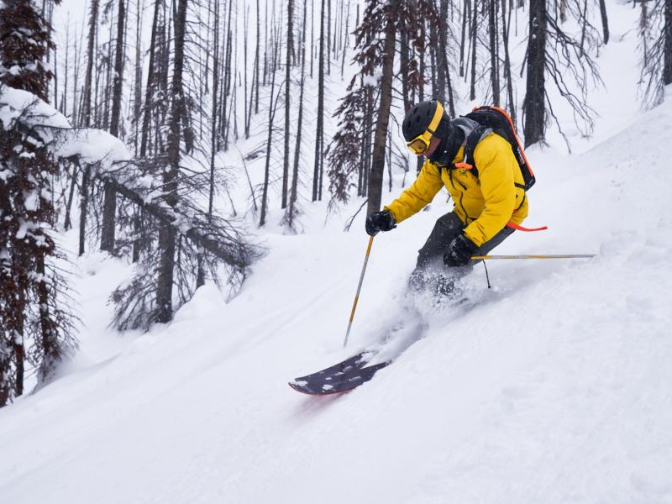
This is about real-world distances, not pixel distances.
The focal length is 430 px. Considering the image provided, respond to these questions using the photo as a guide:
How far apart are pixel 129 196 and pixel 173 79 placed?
4376mm

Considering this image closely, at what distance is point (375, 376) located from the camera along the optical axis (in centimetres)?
364

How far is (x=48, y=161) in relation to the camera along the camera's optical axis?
313 inches

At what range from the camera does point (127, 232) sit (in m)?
8.90

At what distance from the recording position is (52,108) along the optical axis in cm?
734

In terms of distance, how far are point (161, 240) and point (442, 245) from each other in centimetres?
688

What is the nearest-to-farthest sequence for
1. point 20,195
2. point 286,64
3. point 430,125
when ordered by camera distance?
point 430,125 < point 20,195 < point 286,64

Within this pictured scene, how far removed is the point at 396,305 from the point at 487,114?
7.17 feet

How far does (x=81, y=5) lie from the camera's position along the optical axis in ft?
145

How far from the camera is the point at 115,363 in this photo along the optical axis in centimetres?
716

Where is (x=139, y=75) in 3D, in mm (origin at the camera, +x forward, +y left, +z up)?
(29484, 13996, 12569)

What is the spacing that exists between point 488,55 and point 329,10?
1451 centimetres

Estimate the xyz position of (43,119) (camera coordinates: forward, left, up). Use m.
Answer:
(7.19, 5.14, 2.33)

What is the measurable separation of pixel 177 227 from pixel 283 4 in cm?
3614

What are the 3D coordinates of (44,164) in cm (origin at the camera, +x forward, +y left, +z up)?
(828, 589, 178)

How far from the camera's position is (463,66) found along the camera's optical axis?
3779 centimetres

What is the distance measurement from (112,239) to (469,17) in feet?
58.4

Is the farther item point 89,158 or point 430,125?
point 89,158

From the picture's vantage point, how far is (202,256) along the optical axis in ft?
30.6

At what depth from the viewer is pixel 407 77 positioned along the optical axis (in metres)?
11.7

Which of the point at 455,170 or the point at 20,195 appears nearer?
the point at 455,170

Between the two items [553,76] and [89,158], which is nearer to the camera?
[89,158]

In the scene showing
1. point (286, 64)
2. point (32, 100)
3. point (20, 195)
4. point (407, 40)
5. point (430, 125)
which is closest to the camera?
point (430, 125)
